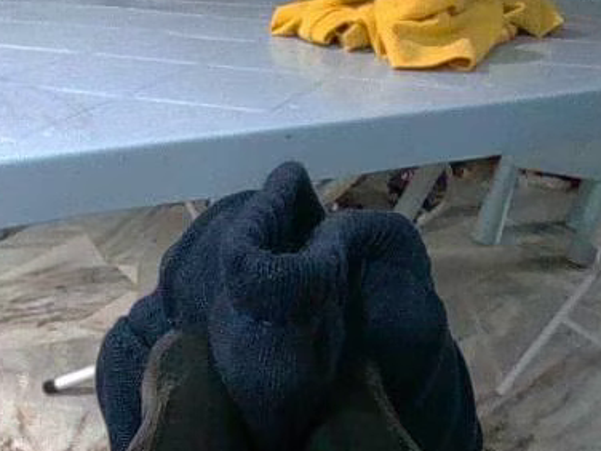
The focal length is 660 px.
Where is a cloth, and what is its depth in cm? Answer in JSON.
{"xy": [429, 2], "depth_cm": 53.1}
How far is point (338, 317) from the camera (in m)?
0.073
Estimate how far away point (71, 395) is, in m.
1.242
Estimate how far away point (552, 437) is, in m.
1.191
